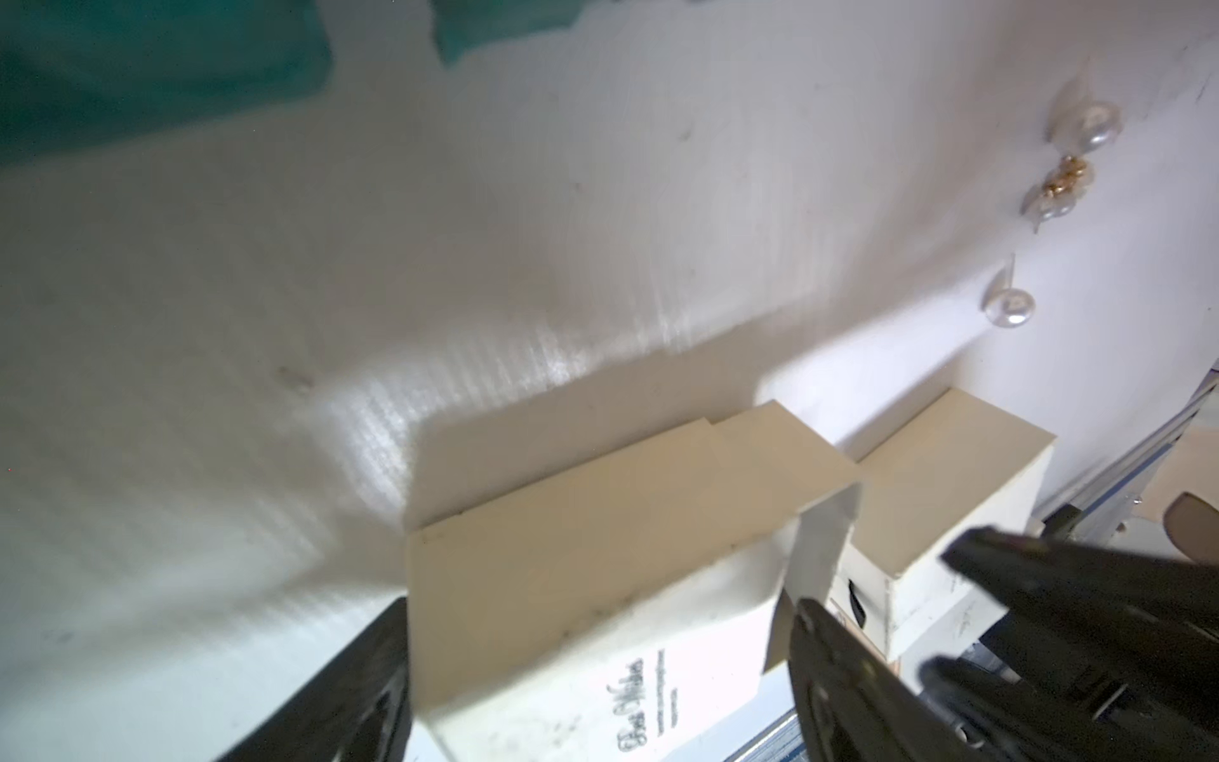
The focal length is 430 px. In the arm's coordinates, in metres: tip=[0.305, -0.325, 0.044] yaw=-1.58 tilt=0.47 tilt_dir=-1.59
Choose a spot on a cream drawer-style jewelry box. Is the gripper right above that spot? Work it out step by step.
Cream drawer-style jewelry box: pixel (581, 561)
Spot straight below the gripper: (605, 617)
Offset right in the image: about -0.004 m
Offset up in the image: about 0.017 m
Image right, in the arm's axes = (cos(yaw), sin(yaw)) = (cos(-1.58), sin(-1.58)) = (-0.009, -1.000)
Image up, in the arm's axes = (-sin(yaw), cos(yaw)) = (1.000, -0.009)
Move = offset right * image right + offset up * image up = -0.004 * (-0.009, -1.000) + 0.017 * (1.000, -0.009) = (0.017, 0.004) m
New position = tip + move = (0.305, -0.325) + (0.017, 0.004) = (0.322, -0.321) m
Distance to move = sqrt(0.017^2 + 0.004^2) = 0.017 m
Lined up (within 0.02 m)? 0.017 < 0.02, so yes
